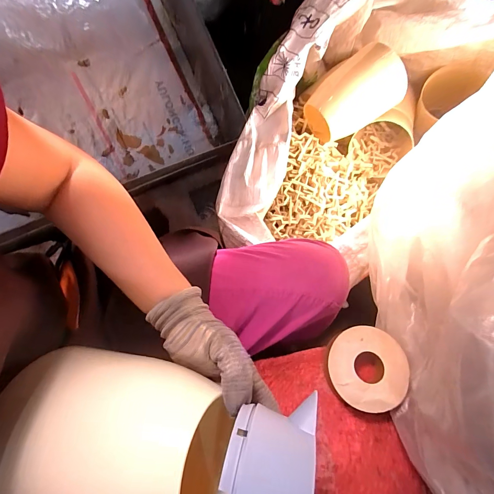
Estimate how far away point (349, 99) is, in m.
0.580
